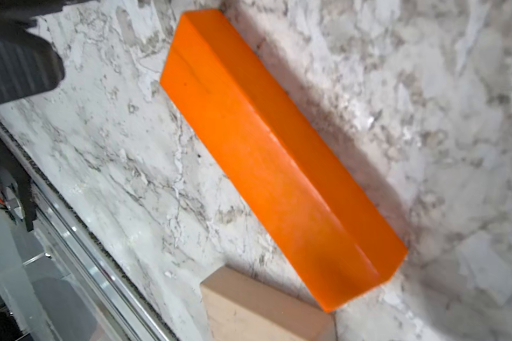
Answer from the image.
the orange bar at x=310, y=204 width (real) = 2.9 centimeters.
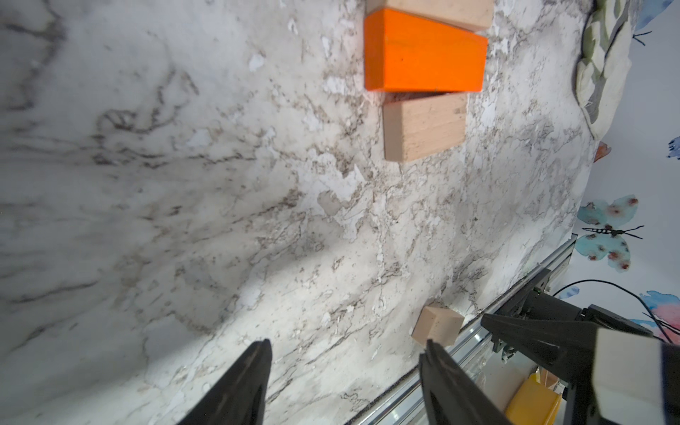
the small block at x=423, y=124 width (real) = 3.0 centimeters.
